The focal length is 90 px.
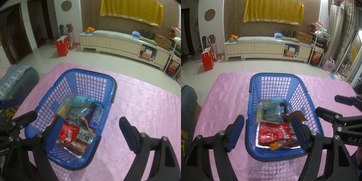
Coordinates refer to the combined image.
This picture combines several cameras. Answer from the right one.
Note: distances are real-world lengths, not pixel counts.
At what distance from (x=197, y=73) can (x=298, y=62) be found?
6.645 feet

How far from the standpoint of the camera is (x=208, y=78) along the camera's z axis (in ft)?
3.485

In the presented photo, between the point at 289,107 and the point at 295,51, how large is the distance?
5.162ft

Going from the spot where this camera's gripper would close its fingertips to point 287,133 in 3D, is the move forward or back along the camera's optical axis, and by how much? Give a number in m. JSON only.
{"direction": "forward", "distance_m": 0.087}

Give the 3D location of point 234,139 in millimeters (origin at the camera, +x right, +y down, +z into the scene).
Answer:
(-37, 49, 69)

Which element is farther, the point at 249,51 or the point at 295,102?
the point at 249,51

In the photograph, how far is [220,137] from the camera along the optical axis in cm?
6.0

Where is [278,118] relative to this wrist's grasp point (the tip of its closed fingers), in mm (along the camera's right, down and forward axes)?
(31, 54, 137)

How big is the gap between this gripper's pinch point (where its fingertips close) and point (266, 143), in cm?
11.9

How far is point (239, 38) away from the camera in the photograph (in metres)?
1.288

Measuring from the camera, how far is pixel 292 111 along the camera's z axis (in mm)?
305

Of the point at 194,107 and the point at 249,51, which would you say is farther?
the point at 249,51

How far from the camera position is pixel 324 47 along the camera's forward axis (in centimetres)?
133.4

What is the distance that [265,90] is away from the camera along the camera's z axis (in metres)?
0.333

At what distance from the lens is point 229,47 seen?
1.269 meters

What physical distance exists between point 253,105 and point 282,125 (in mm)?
104

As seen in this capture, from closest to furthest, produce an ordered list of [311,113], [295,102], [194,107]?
1. [311,113]
2. [295,102]
3. [194,107]

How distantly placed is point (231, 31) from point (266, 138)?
195.5 centimetres

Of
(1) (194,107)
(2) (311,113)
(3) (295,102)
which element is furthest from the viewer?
(1) (194,107)

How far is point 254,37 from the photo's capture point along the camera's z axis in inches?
55.17

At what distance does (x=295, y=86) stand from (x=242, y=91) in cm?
24.1

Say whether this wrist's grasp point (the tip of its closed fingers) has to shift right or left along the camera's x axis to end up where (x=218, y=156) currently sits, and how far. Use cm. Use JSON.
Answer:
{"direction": "left", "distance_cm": 3.1}

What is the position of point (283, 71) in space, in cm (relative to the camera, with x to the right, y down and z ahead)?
(19.6, -31.6, 134.8)

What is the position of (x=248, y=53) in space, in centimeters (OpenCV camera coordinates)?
(-42.2, -68.0, 143.1)

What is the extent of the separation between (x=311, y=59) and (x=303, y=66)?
0.281m

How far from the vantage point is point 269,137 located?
0.203 m
